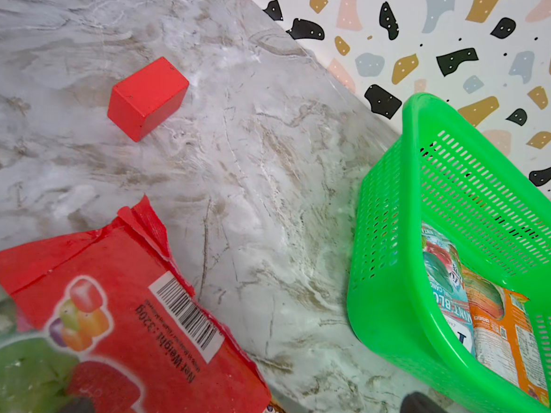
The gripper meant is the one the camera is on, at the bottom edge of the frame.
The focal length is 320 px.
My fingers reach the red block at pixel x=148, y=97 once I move 70 mm left, 67 mm up and 176 mm forward.
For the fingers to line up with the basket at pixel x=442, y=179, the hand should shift 219 mm right.
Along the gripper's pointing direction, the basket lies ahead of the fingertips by 279 mm.
